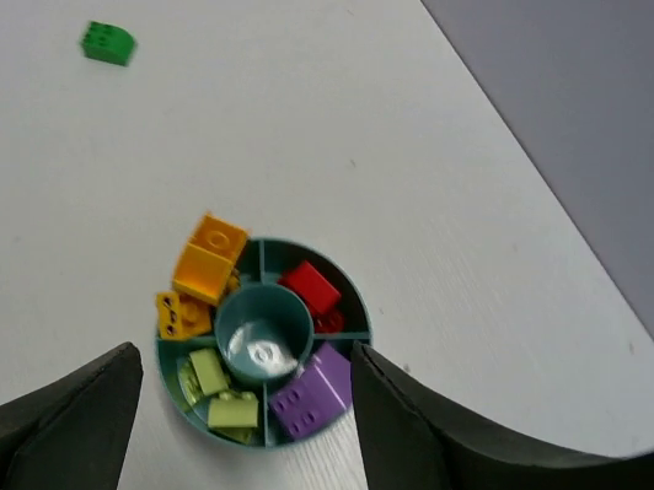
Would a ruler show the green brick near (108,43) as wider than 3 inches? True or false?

False.

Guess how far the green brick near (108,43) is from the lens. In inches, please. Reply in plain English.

The distance between the lens and the green brick near (108,43) is 19.4 inches.

